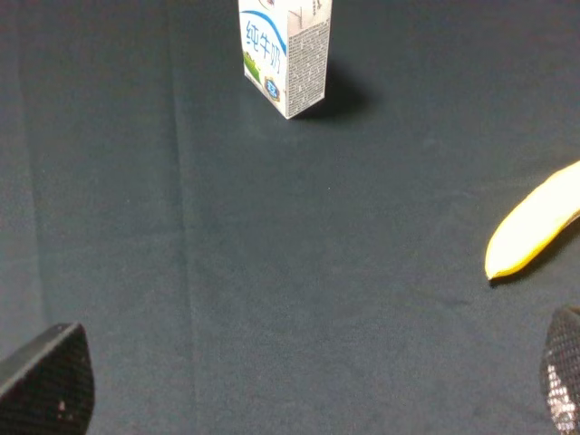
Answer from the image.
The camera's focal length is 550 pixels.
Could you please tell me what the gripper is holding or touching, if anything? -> The gripper isn't holding or touching anything.
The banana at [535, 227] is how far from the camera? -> Its depth is about 36.0 cm.
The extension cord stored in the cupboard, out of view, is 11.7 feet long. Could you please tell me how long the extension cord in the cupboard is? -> 11.7 feet
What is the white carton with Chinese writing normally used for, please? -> Holding milk for drinking
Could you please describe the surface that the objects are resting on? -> The objects are resting on a dark, creased cloth.
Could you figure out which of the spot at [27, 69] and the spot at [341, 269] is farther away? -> The spot at [27, 69] is the farther one.
